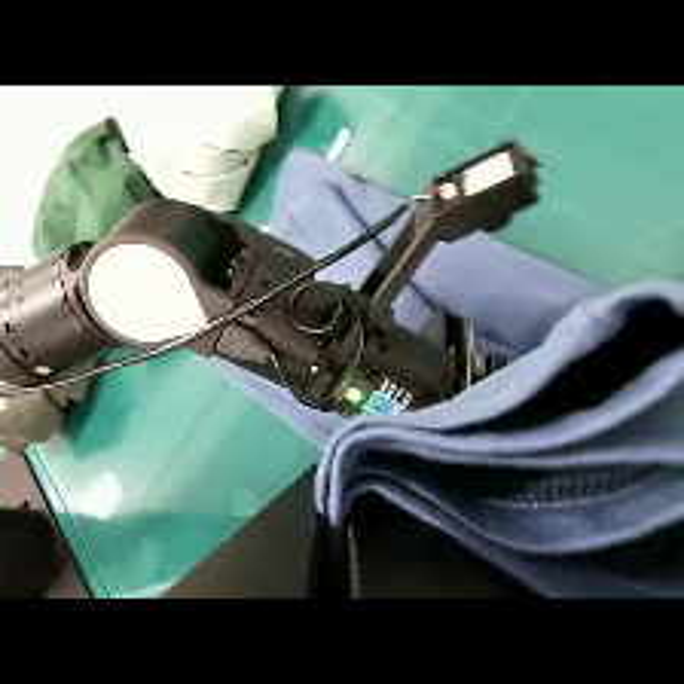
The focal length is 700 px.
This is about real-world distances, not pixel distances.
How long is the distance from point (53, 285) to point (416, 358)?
0.603 ft

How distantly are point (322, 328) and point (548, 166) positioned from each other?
0.217m

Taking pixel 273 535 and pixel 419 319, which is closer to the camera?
pixel 273 535

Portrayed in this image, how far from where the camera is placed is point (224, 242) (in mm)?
331

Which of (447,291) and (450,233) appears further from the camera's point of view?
(447,291)

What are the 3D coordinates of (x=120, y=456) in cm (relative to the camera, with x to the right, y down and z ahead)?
(-17.1, 7.4, 68.0)

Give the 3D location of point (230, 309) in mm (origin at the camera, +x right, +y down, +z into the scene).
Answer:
(-31, -32, 322)

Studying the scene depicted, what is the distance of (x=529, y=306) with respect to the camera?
42.5 cm

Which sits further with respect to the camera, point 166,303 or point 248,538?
point 166,303

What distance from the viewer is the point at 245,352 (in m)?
0.336

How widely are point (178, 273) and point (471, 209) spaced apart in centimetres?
13.2

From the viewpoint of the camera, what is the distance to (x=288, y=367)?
33.7 centimetres

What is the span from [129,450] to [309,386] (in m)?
0.376

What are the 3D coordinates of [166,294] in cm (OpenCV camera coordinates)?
(-6.1, -4.0, 32.4)

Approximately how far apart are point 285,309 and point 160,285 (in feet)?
0.193

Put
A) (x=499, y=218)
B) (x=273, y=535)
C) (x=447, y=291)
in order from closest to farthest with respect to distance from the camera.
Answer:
(x=273, y=535)
(x=499, y=218)
(x=447, y=291)

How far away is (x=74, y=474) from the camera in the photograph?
2.388 ft

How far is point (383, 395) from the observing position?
1.133ft

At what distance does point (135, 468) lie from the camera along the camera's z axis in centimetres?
66.2

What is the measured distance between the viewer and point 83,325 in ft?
1.154

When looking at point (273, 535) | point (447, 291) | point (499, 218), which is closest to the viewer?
point (273, 535)

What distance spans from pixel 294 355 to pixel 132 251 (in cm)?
8.8

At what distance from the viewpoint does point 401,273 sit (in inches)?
12.72
